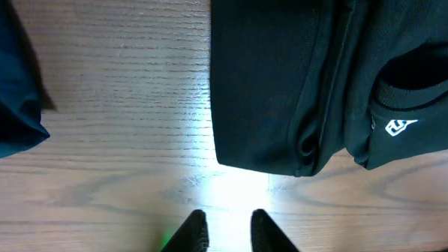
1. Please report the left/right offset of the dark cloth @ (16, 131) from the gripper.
Left: 12.2 cm
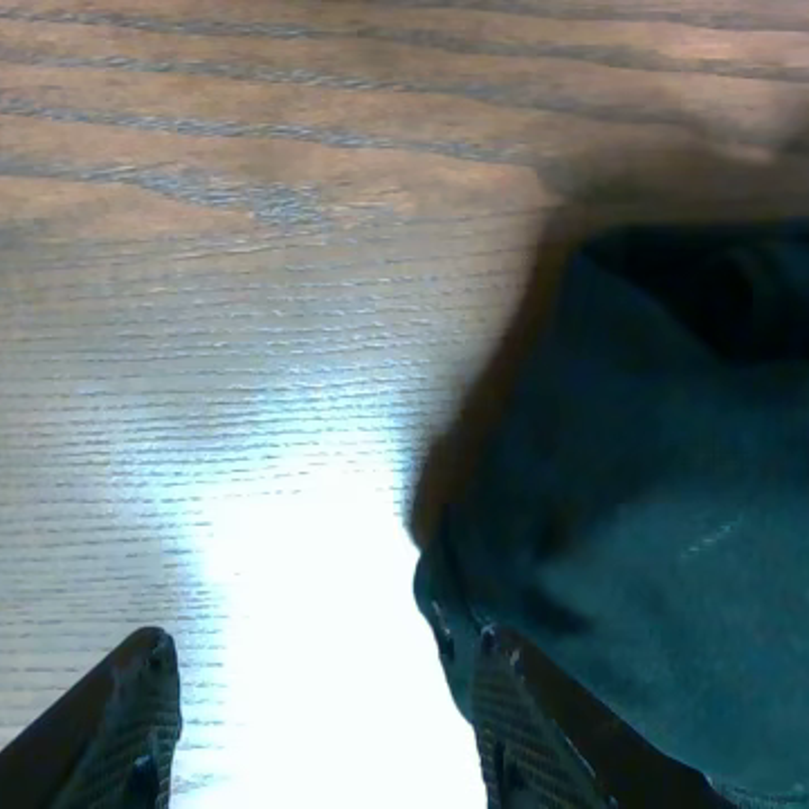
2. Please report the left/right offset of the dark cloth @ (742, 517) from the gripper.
Right: 9.5 cm
